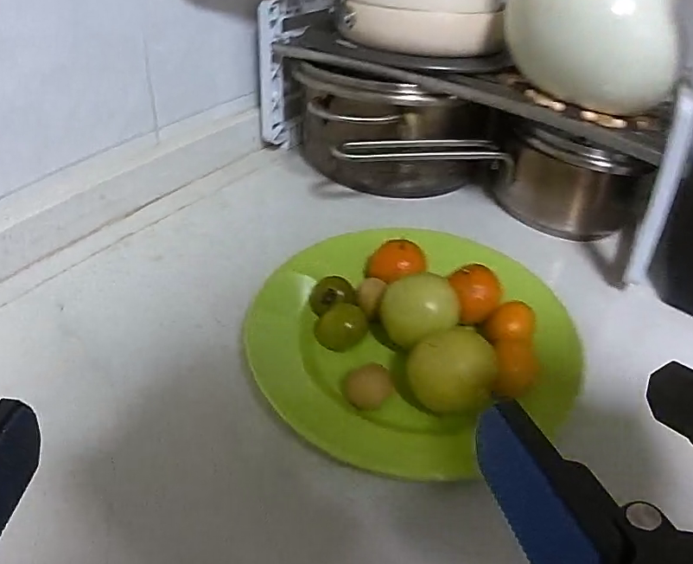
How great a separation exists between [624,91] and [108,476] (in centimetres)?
42.7

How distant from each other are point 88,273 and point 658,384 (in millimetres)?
395

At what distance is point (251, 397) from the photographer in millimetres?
314

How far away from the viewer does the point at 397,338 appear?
33.0 centimetres

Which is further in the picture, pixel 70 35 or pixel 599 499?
pixel 70 35

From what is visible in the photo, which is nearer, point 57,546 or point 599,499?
point 599,499

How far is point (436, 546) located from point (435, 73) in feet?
1.167

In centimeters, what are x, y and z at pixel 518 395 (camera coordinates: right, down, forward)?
(10.5, 6.9, 30.7)

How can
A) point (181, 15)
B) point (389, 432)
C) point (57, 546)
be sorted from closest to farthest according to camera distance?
1. point (57, 546)
2. point (389, 432)
3. point (181, 15)

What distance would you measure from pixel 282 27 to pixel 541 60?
0.264 meters

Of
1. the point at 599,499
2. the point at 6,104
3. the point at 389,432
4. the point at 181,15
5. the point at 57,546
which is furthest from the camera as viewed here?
the point at 181,15

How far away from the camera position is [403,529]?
0.253 meters

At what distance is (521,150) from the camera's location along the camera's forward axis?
0.453 m

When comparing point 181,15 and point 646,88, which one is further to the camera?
point 181,15

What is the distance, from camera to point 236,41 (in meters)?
0.497

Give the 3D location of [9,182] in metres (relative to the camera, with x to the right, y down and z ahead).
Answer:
(-0.268, -0.079, 0.359)

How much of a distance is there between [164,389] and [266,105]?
0.334 m

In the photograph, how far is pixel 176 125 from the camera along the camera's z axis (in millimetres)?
484

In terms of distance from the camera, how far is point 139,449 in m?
0.275

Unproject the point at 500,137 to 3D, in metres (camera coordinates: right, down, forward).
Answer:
(0.149, -0.133, 0.475)

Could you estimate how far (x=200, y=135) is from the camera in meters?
0.499

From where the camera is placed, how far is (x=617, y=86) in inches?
13.35

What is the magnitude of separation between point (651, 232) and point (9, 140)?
50.6 centimetres
